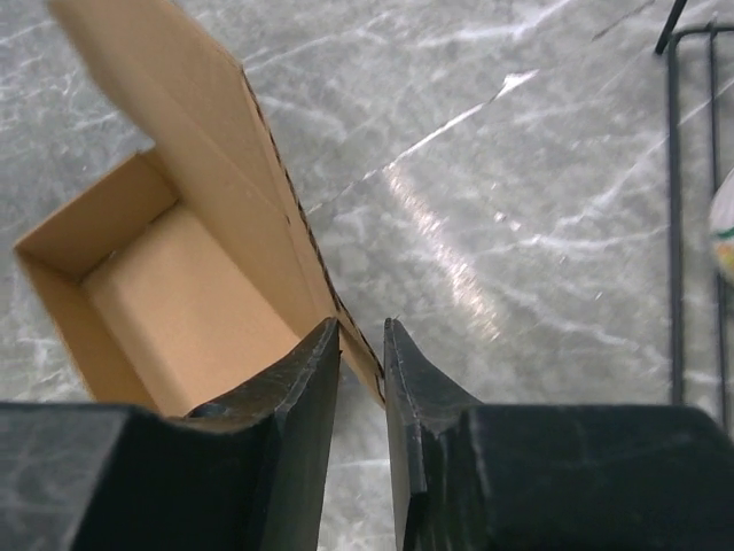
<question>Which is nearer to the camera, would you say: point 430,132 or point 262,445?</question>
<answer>point 262,445</answer>
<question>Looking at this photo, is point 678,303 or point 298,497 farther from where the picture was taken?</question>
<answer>point 678,303</answer>
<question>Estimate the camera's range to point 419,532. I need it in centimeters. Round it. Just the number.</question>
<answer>7</answer>
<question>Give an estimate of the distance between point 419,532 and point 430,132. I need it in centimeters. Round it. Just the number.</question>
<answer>25</answer>
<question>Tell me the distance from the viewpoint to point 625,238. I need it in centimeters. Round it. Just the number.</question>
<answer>23</answer>
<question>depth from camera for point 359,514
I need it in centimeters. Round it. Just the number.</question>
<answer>23</answer>
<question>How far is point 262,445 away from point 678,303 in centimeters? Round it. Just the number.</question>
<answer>22</answer>
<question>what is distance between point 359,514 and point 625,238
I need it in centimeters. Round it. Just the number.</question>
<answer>20</answer>
